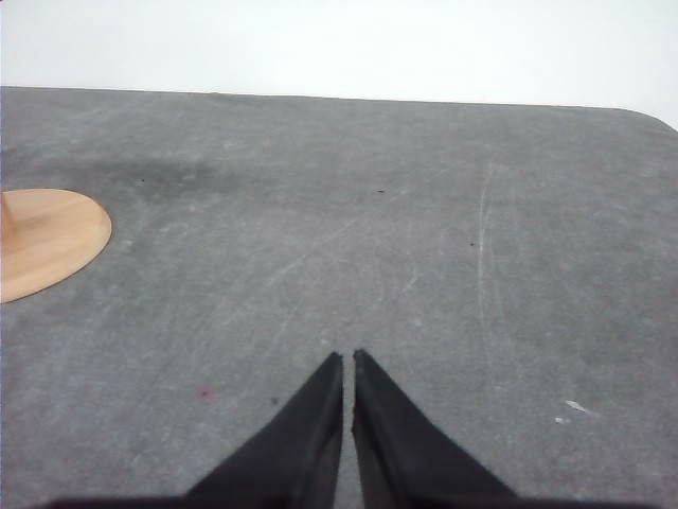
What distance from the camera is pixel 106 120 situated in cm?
59.3

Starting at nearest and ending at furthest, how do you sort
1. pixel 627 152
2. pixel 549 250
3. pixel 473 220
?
pixel 549 250, pixel 473 220, pixel 627 152

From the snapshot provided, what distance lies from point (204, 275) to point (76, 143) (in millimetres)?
306

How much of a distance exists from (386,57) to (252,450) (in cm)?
65.4

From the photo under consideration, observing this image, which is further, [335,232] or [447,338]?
[335,232]

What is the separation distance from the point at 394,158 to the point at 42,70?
54.7 cm

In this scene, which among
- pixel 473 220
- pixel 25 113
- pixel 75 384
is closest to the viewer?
pixel 75 384

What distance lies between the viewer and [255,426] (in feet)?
0.776

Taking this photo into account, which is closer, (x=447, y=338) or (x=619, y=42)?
(x=447, y=338)

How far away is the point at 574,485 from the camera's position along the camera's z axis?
21.6 centimetres

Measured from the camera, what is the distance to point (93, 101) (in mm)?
652

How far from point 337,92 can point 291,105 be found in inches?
2.78

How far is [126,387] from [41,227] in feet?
0.591

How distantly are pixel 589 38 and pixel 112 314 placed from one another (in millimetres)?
648

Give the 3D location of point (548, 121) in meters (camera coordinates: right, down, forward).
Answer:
(0.261, -0.172, 0.629)

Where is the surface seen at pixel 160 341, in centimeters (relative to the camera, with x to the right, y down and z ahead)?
(-11.0, 5.2, 28.3)

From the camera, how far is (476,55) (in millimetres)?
648

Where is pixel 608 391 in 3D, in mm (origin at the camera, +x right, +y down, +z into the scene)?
(141, 75, 260)

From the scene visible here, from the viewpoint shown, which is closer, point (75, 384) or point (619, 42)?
point (75, 384)

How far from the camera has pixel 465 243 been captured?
1.246 ft

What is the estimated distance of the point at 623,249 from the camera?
1.240 feet

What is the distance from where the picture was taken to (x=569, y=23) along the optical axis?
2.033 feet

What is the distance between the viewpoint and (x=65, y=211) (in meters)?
0.384
